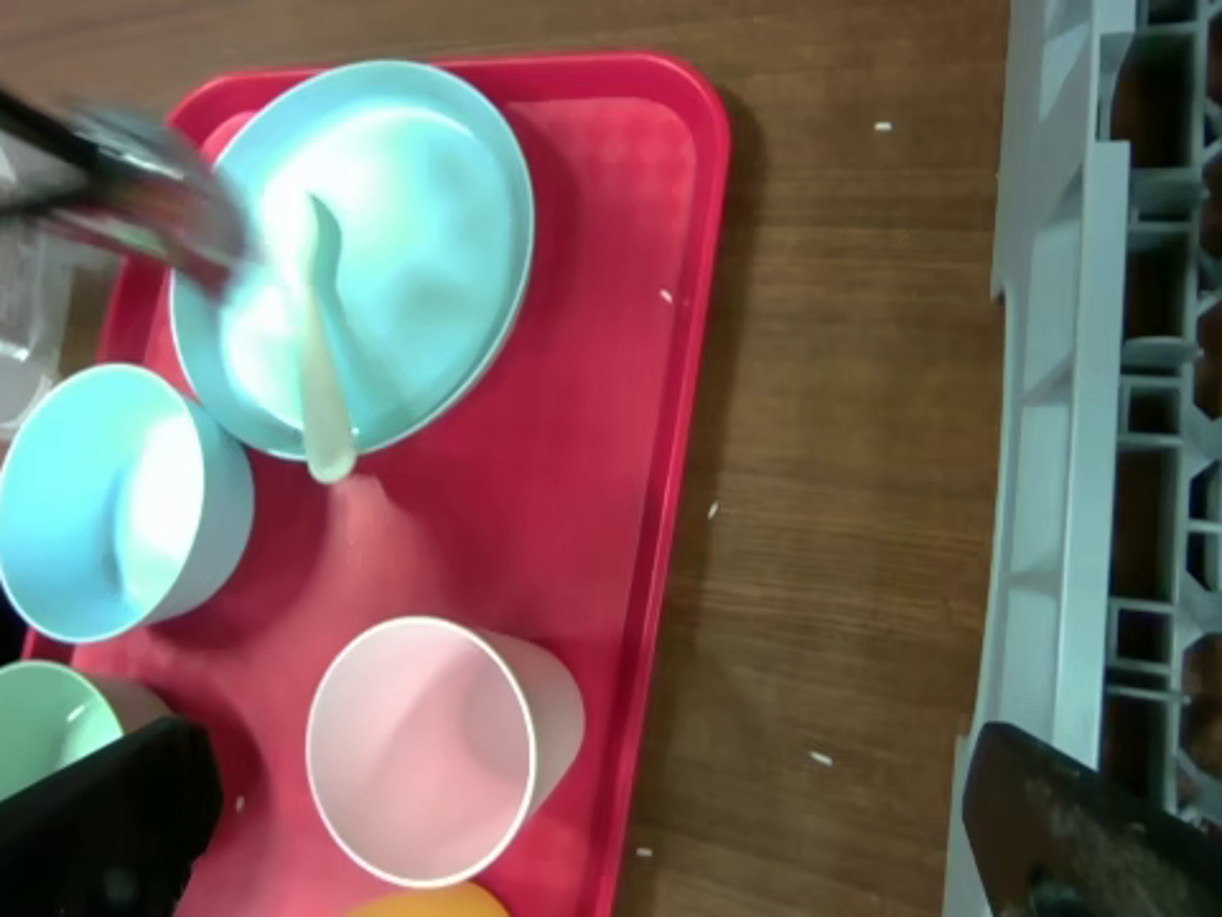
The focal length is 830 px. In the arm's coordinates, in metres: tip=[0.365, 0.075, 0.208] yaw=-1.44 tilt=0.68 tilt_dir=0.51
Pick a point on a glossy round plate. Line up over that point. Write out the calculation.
Glossy round plate: pixel (390, 138)
Spot straight below the gripper: (753, 666)
Error right in the picture ≈ -0.160 m
Error up in the picture ≈ 0.236 m
Picture right, in the arm's axes = (cos(yaw), sin(yaw)) = (cos(-1.44), sin(-1.44)) = (0.130, -0.991)
Picture up, in the arm's axes = (-sin(yaw), cos(yaw)) = (0.991, 0.130)
Move = error right × picture right + error up × picture up = -0.160 × (0.130, -0.991) + 0.236 × (0.991, 0.130) = (0.213, 0.189) m
Target = tip + move = (0.365, 0.075) + (0.213, 0.189) = (0.578, 0.264) m
Length of the move = √(0.213² + 0.189²) = 0.285 m
Lined up before moving (within 0.02 m)? 0.285 ≥ 0.02, so no
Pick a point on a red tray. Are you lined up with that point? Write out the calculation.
Red tray: pixel (497, 526)
Spot straight below the gripper: (753, 666)
Error right in the picture ≈ -0.101 m
Error up in the picture ≈ 0.054 m
Picture right, in the arm's axes = (cos(yaw), sin(yaw)) = (cos(-1.44), sin(-1.44)) = (0.130, -0.991)
Picture up, in the arm's axes = (-sin(yaw), cos(yaw)) = (0.991, 0.130)
Move = error right × picture right + error up × picture up = -0.101 × (0.130, -0.991) + 0.054 × (0.991, 0.130) = (0.040, 0.107) m
Target = tip + move = (0.365, 0.075) + (0.040, 0.107) = (0.405, 0.182) m
Length of the move = √(0.040² + 0.107²) = 0.114 m
Lined up (within 0.02 m)? 0.114 ≥ 0.02, so no
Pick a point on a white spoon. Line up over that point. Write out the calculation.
White spoon: pixel (299, 230)
Spot straight below the gripper: (753, 666)
Error right in the picture ≈ -0.203 m
Error up in the picture ≈ 0.193 m
Picture right, in the arm's axes = (cos(yaw), sin(yaw)) = (cos(-1.44), sin(-1.44)) = (0.130, -0.991)
Picture up, in the arm's axes = (-sin(yaw), cos(yaw)) = (0.991, 0.130)
Move = error right × picture right + error up × picture up = -0.203 × (0.130, -0.991) + 0.193 × (0.991, 0.130) = (0.165, 0.226) m
Target = tip + move = (0.365, 0.075) + (0.165, 0.226) = (0.530, 0.301) m
Length of the move = √(0.165² + 0.226²) = 0.280 m
Lined up before moving (within 0.02 m)? 0.280 ≥ 0.02, so no
